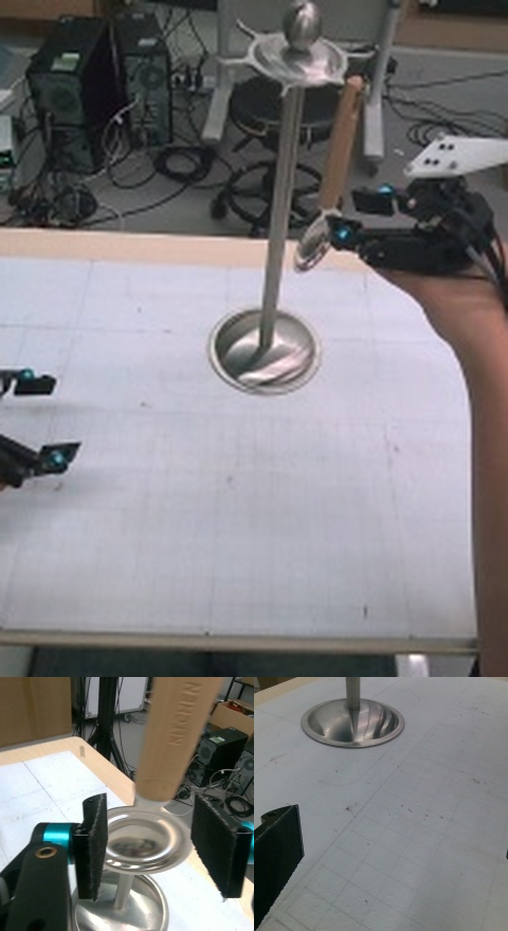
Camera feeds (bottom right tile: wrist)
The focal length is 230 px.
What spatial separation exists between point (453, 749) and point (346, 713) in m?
0.162

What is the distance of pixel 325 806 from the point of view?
0.218 metres

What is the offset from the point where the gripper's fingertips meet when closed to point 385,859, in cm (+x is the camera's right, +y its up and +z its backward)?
(-0.6, -3.7, -6.9)

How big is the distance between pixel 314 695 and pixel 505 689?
0.408m

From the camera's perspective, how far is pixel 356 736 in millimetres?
304

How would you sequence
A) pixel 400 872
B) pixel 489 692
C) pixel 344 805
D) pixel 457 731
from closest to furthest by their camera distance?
pixel 400 872 → pixel 344 805 → pixel 457 731 → pixel 489 692

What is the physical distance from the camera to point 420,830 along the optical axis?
20.5cm

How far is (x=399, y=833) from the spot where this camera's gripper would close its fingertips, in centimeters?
9.1

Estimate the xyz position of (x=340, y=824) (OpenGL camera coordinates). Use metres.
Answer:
(-0.036, -0.018, -0.204)

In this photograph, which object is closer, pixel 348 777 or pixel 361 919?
pixel 361 919

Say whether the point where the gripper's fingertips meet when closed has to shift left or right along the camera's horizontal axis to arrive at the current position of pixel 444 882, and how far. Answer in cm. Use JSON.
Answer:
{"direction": "right", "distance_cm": 3.7}

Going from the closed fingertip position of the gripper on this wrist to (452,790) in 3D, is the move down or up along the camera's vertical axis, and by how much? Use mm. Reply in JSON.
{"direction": "up", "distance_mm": 22}

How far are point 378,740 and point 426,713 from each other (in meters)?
0.132

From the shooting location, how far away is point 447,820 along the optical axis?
216 mm

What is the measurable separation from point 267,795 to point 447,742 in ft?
0.784

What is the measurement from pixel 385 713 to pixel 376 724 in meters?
0.038

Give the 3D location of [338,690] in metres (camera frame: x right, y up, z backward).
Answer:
(-0.081, 0.216, -0.435)

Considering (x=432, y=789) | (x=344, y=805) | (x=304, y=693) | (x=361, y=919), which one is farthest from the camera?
(x=304, y=693)

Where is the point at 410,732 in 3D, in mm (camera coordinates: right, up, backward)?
(42, 104, -334)

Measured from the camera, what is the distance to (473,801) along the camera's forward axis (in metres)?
0.238

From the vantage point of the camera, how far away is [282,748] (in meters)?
0.283

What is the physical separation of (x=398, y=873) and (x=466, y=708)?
0.355 meters

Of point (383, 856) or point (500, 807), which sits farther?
point (500, 807)

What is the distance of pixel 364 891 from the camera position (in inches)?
6.42

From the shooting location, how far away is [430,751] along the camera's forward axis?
0.301 m

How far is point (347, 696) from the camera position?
31.9cm

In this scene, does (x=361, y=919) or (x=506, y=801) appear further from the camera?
(x=506, y=801)
